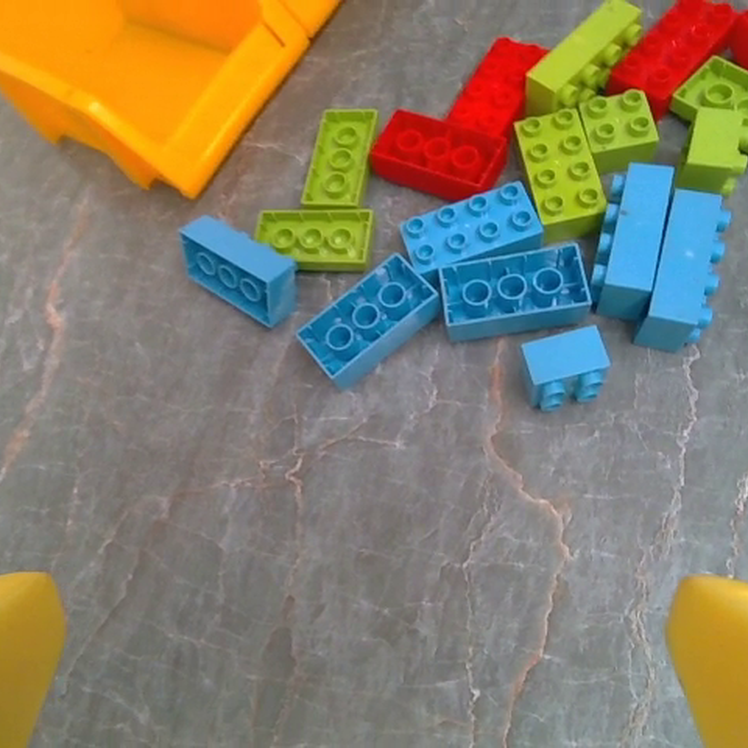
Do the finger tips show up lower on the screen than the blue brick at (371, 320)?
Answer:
Yes.
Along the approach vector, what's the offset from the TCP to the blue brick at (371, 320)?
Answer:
That'd be 0.212 m.
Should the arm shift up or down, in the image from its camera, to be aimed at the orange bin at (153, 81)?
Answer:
Up.
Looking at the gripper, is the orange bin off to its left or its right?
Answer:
It's left for the orange bin.
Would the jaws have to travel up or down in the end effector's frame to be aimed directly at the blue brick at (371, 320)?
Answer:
You'd move down.
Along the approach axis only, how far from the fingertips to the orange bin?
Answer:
Looks like 0.383 m.
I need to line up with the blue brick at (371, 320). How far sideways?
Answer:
Best guess: 0.003 m to the right.
